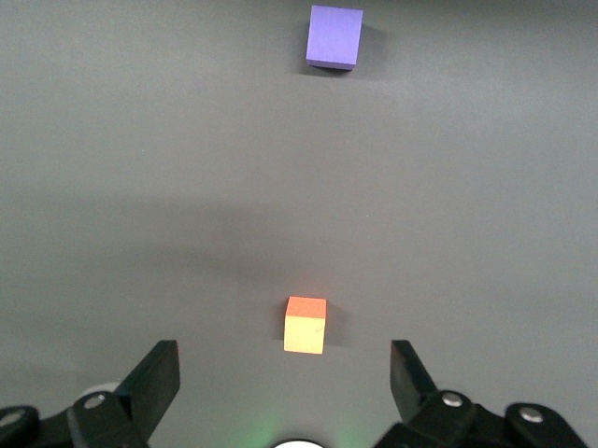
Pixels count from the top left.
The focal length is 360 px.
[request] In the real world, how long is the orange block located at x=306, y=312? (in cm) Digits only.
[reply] 8.3
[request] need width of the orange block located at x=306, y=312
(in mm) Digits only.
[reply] 59
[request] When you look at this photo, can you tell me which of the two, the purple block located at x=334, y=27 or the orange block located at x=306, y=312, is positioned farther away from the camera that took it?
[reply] orange block
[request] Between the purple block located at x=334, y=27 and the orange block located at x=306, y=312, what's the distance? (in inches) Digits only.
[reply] 15.5
